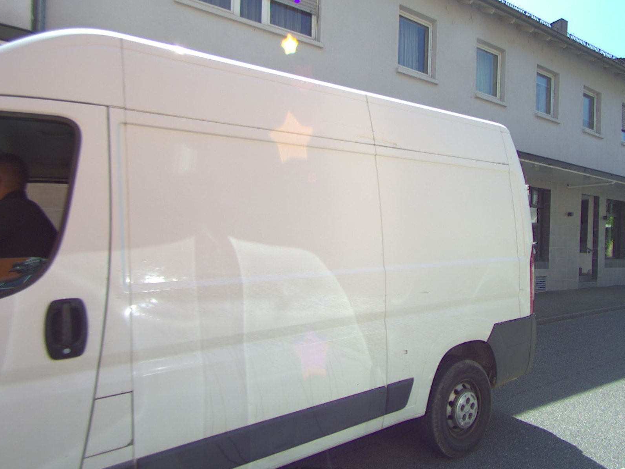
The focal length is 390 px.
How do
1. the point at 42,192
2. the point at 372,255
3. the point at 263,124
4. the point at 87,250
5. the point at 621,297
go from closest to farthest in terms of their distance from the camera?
the point at 42,192 → the point at 87,250 → the point at 263,124 → the point at 372,255 → the point at 621,297

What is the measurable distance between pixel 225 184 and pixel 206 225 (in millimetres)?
222

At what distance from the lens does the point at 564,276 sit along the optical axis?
11.5m

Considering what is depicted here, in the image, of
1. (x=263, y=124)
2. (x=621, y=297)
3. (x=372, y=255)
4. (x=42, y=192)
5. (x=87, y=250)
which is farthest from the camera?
(x=621, y=297)

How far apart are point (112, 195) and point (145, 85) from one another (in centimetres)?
63

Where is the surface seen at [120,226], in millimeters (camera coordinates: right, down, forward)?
(-957, -39, 1933)

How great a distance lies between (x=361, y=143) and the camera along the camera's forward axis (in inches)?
93.8

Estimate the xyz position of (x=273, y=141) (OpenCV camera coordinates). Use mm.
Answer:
(-206, -470, 2037)

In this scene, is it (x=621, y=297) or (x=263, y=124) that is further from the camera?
(x=621, y=297)

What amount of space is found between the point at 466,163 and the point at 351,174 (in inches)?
42.9

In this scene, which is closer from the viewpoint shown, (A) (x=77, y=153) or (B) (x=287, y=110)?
(A) (x=77, y=153)

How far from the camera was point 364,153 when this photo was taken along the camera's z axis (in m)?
2.36

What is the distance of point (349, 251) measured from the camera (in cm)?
225

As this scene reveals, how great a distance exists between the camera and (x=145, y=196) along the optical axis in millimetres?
3360

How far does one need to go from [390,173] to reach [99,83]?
1648 mm

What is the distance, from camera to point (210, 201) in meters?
1.79

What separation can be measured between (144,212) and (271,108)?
1.87 meters

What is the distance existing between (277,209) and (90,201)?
99 centimetres

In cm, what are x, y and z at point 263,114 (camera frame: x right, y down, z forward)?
(-26, -61, 203)

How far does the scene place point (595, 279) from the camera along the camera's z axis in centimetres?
1242

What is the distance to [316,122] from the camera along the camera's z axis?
222cm

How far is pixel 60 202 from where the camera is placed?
1.58 m

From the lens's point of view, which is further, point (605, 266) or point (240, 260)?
point (605, 266)
